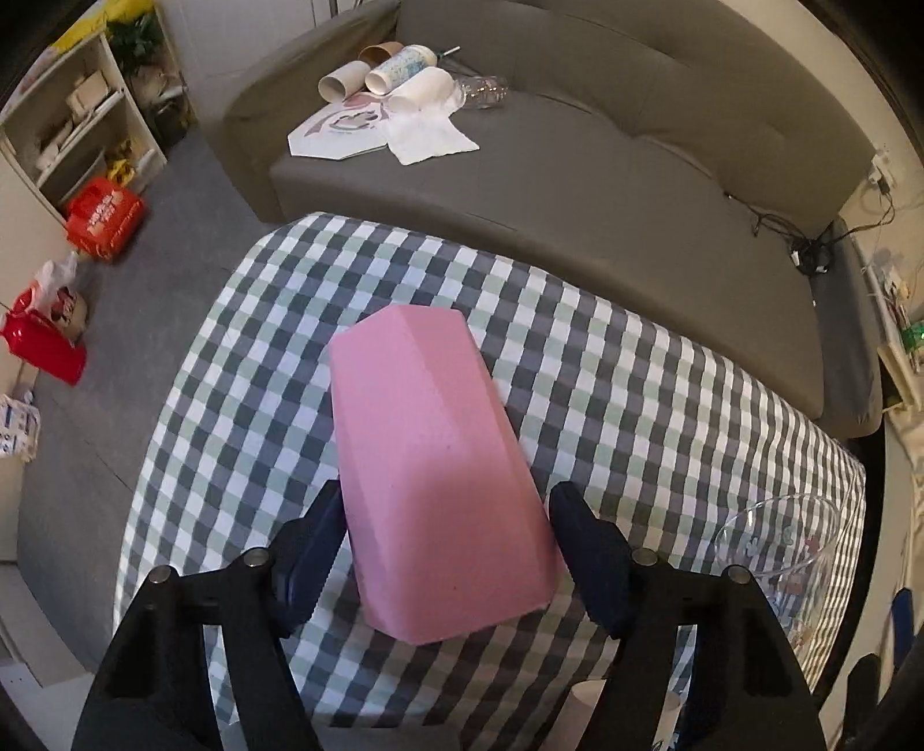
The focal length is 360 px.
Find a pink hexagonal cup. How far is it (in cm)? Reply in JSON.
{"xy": [450, 533], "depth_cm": 8.2}
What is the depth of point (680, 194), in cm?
49.7
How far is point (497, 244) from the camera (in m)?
0.452
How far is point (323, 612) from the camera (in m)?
0.123
